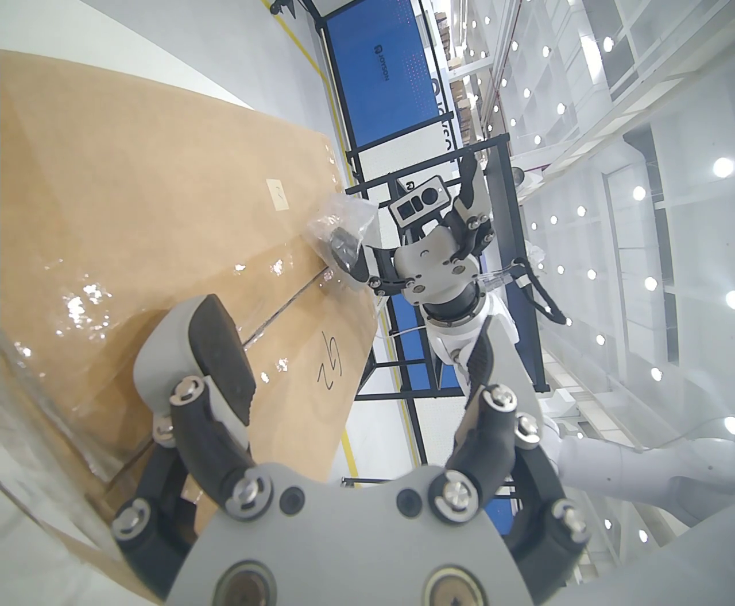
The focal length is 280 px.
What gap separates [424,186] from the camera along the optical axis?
0.297 metres

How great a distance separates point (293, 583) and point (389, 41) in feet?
12.150

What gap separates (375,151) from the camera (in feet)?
9.544

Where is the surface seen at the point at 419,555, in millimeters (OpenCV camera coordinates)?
(12, 45, 48)

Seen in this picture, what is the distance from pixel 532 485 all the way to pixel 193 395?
0.301ft

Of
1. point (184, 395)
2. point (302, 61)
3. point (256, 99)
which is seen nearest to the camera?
point (184, 395)

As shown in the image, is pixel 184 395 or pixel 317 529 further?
pixel 184 395

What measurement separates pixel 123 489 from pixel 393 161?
3.261 meters

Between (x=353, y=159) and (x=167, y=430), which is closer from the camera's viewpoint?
(x=167, y=430)

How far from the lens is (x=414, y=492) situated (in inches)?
2.27

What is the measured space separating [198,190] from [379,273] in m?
0.156

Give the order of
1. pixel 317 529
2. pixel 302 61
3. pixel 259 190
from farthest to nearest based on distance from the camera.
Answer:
1. pixel 302 61
2. pixel 259 190
3. pixel 317 529

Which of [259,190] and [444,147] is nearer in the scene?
[259,190]

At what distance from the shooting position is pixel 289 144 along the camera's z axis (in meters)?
0.212

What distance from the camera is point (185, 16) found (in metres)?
1.079

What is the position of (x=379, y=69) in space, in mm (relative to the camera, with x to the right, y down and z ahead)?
(283, -2406, 2670)

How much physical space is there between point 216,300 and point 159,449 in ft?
0.160

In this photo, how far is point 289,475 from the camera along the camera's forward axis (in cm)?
6.0

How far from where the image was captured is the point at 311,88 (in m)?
2.343

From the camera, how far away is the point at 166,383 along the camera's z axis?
3.01 inches

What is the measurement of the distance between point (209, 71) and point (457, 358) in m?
1.652

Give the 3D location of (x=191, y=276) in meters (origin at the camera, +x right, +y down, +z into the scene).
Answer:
(-0.064, -0.013, 0.108)

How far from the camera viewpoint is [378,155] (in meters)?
2.909
